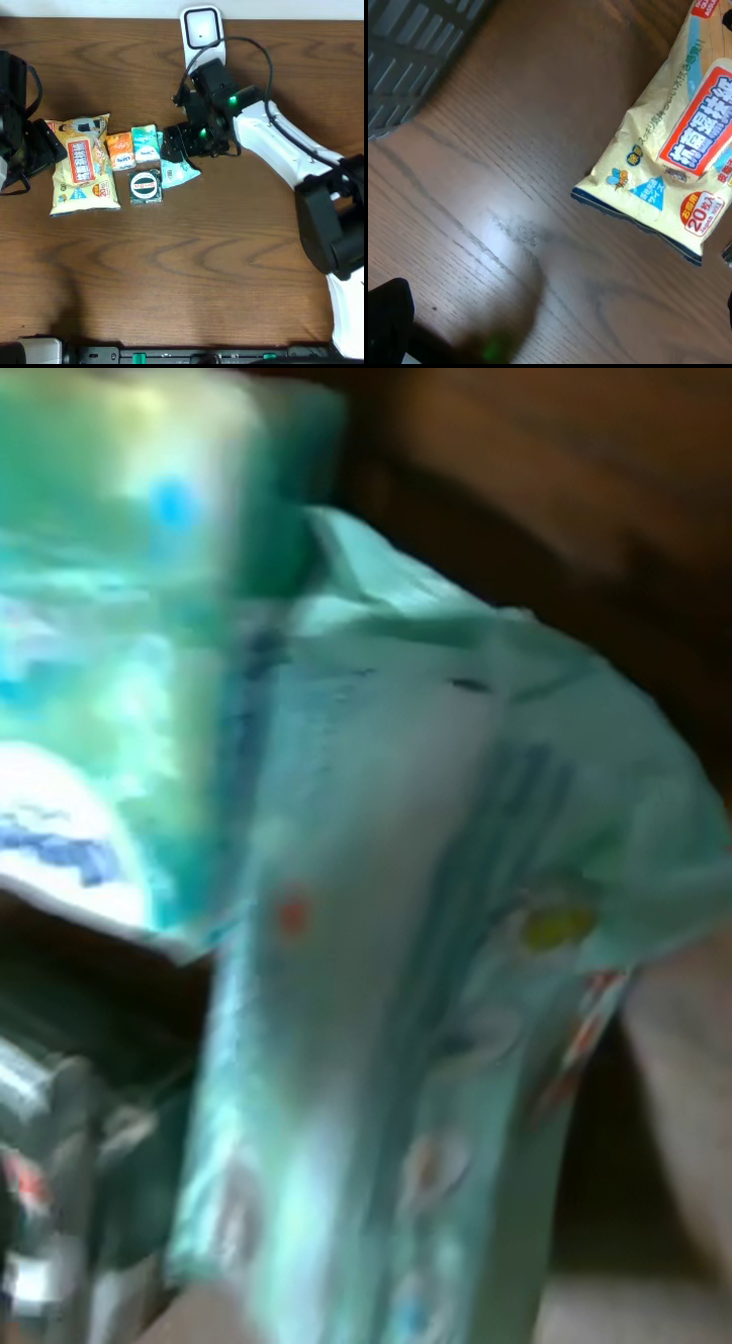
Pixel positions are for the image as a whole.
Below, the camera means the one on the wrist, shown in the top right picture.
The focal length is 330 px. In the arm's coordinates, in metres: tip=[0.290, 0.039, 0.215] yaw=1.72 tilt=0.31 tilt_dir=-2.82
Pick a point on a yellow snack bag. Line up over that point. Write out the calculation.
Yellow snack bag: at (698, 131)
Spot straight below the gripper: (578, 188)
Offset right in the image ~ 0.097 m
Offset up in the image ~ 0.050 m
Image right, in the arm's axes = (cos(yaw), sin(yaw)) = (cos(1.72), sin(1.72)) = (-0.149, 0.989)
Image up, in the arm's axes = (-sin(yaw), cos(yaw)) = (-0.989, -0.149)
Move = offset right * image right + offset up * image up = 0.097 * (-0.149, 0.989) + 0.050 * (-0.989, -0.149) = (-0.064, 0.088) m
Goal = tip + move = (0.290, 0.039) + (-0.064, 0.088) = (0.226, 0.127) m
Distance to move = sqrt((-0.064)**2 + 0.088**2) = 0.109 m
Lined up before the move (within 0.02 m)? 0.109 >= 0.02, so no
